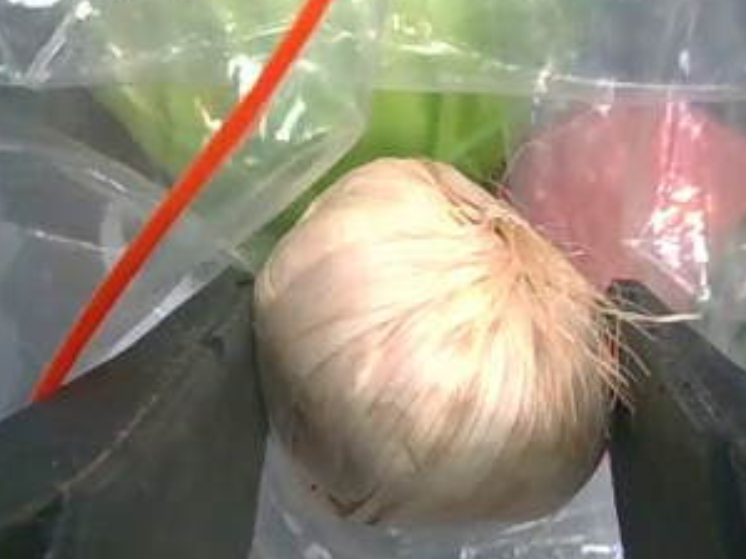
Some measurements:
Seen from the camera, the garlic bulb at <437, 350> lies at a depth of 116 millimetres.
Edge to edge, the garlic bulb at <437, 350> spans 41 millimetres.
